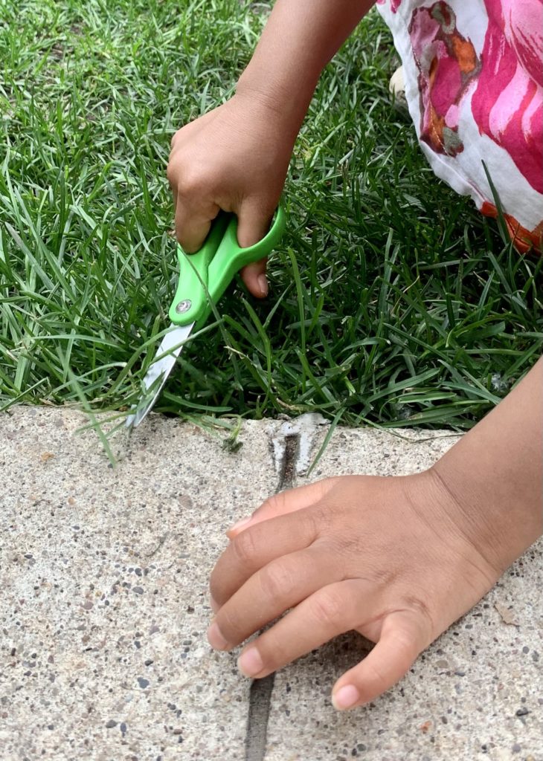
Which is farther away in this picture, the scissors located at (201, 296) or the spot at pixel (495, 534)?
scissors located at (201, 296)
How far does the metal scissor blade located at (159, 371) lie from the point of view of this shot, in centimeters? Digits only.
53.3
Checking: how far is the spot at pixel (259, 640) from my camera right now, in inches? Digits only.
17.7
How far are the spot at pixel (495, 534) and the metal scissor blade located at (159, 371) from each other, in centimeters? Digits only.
16.5
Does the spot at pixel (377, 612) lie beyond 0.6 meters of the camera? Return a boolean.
false
